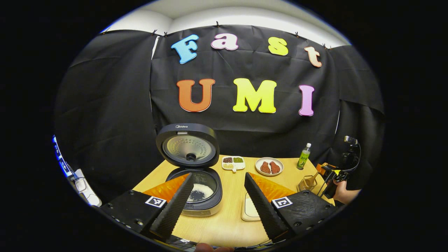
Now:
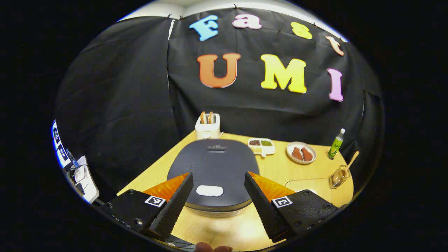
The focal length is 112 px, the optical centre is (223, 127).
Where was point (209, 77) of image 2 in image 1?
[187, 102]
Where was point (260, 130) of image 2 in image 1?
[232, 149]
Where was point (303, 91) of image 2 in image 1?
[273, 111]
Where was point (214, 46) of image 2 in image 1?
[192, 70]
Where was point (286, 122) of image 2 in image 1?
[257, 140]
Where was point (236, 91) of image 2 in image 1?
[211, 114]
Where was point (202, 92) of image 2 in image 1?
[181, 116]
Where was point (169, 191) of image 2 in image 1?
on the gripper
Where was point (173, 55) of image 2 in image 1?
[155, 78]
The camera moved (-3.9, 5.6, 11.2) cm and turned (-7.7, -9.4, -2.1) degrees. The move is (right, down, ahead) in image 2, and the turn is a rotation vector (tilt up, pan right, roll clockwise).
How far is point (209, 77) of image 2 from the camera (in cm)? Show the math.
In image 1: (187, 102)
Lens distortion: too large to triangulate
Estimated depth: about 72.3 cm
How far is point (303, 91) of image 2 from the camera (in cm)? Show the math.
In image 1: (273, 111)
Lens distortion: too large to triangulate
Estimated depth: about 58.6 cm
